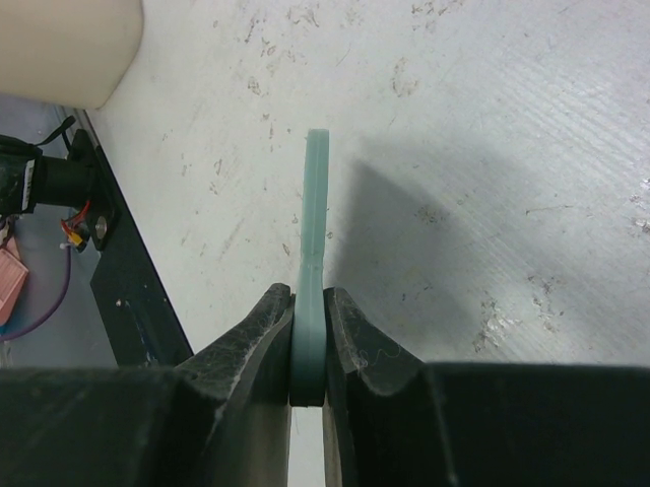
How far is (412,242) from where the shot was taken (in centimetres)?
26.4

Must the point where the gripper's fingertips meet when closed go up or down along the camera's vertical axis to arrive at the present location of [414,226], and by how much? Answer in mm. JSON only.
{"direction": "up", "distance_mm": 28}

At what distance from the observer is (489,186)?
0.773ft

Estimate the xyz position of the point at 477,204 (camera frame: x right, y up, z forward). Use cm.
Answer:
(8.2, 2.1, 23.9)

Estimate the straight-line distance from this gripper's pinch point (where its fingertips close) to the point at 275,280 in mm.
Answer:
197

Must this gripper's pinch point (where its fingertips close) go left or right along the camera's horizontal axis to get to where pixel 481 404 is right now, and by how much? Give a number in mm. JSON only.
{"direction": "right", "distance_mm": 17}

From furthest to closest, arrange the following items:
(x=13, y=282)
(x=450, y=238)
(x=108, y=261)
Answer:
1. (x=13, y=282)
2. (x=108, y=261)
3. (x=450, y=238)

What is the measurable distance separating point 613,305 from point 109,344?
1.744ft

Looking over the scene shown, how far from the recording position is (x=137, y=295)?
49.3 centimetres

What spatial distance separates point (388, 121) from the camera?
11.05 inches

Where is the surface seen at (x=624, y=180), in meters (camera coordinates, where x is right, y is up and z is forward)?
(0.132, 0.028, 0.195)

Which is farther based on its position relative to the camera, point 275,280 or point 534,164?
point 275,280

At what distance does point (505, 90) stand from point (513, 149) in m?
0.032

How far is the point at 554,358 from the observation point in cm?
21.1

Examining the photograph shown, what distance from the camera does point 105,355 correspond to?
1.788ft

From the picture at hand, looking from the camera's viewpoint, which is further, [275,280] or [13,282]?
[13,282]

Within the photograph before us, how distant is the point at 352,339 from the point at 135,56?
0.563 metres

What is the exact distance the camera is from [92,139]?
61.7cm

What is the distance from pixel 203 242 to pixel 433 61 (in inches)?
10.14

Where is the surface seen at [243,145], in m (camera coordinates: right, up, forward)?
(-0.071, 0.085, 0.381)

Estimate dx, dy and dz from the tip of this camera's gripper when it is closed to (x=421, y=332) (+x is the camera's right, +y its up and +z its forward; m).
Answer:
(0.062, -0.034, 0.108)

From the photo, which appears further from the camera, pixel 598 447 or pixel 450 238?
pixel 450 238

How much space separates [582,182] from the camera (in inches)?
8.12

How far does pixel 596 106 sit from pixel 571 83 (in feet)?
0.056

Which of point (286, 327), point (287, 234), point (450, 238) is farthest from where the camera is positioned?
point (287, 234)

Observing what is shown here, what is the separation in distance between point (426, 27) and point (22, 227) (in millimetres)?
869

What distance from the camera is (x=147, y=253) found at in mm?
489
